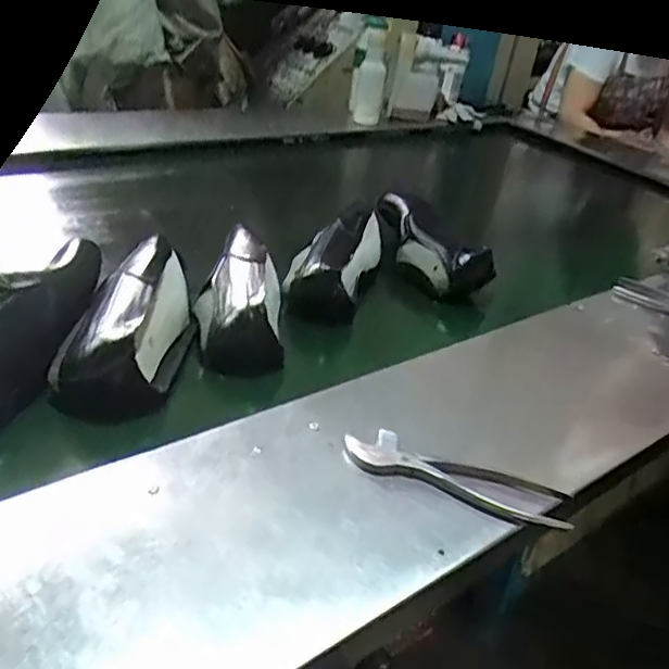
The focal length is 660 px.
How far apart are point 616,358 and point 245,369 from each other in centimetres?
52.5

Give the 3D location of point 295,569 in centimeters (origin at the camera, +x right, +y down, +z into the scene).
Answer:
(-2.8, 17.0, 47.5)

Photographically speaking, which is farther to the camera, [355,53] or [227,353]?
[355,53]

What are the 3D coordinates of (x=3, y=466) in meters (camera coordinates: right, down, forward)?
(-0.296, 0.118, 0.588)

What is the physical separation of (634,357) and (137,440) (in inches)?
26.10

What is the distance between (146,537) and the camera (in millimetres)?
473

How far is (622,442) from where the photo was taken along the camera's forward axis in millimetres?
1020

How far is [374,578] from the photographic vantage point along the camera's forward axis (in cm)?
48.2

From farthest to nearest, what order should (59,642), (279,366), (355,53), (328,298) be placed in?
1. (355,53)
2. (328,298)
3. (279,366)
4. (59,642)

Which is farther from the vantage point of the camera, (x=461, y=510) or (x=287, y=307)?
(x=287, y=307)

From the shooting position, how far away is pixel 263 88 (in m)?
1.78

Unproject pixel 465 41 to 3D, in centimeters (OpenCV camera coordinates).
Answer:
(31.3, -70.1, 157.4)

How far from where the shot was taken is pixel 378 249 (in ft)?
3.00

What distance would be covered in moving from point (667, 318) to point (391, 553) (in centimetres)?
63.8

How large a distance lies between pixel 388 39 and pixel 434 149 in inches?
13.71

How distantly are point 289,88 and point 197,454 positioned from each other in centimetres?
143.3

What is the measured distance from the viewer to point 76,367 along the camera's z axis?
2.009ft

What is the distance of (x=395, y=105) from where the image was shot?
156.3cm

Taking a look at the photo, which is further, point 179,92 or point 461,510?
point 179,92

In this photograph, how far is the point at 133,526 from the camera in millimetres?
482

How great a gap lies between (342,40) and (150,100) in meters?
0.49

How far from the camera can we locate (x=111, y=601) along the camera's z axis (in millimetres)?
426

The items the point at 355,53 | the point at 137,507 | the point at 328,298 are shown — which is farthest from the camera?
the point at 355,53
